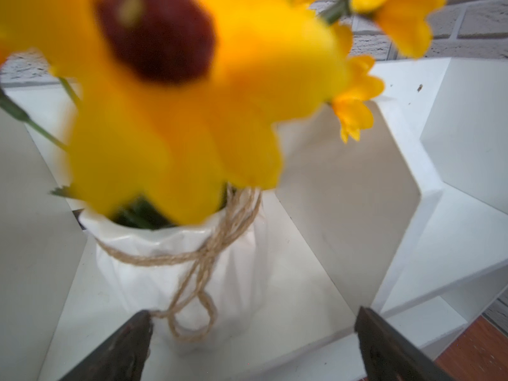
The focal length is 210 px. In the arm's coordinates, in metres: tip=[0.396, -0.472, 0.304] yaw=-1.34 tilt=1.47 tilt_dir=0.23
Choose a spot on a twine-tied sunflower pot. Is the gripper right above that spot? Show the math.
Twine-tied sunflower pot: at (167, 264)
Spot straight below the gripper: (256, 363)
Offset right in the image: about -0.039 m
Offset up in the image: about 0.009 m
Image right, in the arm's axes = (cos(yaw), sin(yaw)) = (cos(-1.34), sin(-1.34)) = (0.229, -0.973)
Image up, in the arm's axes = (-sin(yaw), cos(yaw)) = (0.973, 0.229)
Move = offset right * image right + offset up * image up = -0.039 * (0.229, -0.973) + 0.009 * (0.973, 0.229) = (0.000, 0.040) m
Goal = tip + move = (0.396, -0.472) + (0.000, 0.040) = (0.396, -0.432) m
Length of the move = sqrt(0.000^2 + 0.040^2) = 0.040 m
Lined up (within 0.02 m)? 0.040 >= 0.02, so no
